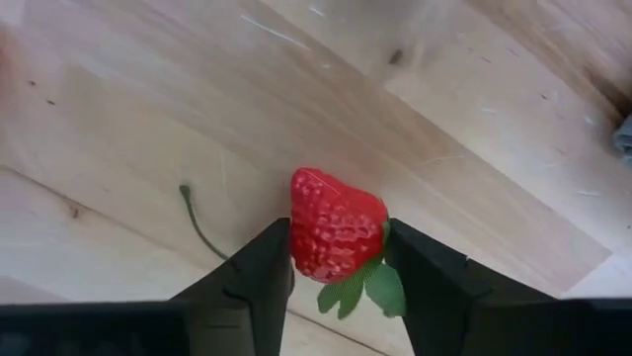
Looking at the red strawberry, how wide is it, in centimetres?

Around 3 centimeters.

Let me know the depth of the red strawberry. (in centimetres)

Around 9 centimeters.

